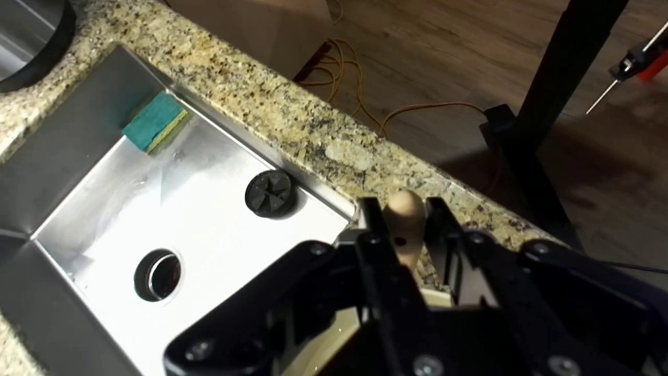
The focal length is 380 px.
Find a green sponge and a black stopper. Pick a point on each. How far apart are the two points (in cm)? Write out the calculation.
Green sponge: pixel (155, 121), depth: about 73.0 cm
Black stopper: pixel (270, 193), depth: about 63.0 cm
Gap in the image plane: about 27.3 cm
Depth gap = 73.0 - 63.0 = 10.0 cm
Total distance = sqrt(gap in the image plane^2 + depth gap^2) = sqrt(27.3^2 + 10.0^2) = 29.1 cm
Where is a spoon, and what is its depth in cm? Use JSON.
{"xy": [405, 214], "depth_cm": 16.1}
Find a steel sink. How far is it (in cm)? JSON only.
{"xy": [219, 251], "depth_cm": 64.8}
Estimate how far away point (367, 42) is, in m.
1.57
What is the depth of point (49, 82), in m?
0.63
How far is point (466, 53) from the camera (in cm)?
146.2
